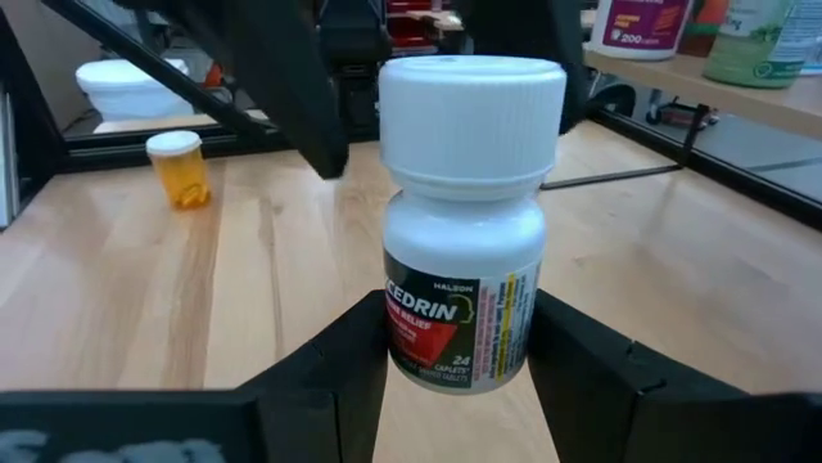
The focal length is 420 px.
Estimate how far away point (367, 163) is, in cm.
50.2
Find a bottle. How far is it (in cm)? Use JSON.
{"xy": [469, 107], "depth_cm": 6.5}
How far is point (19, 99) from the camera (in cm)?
41.2
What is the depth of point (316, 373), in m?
0.062
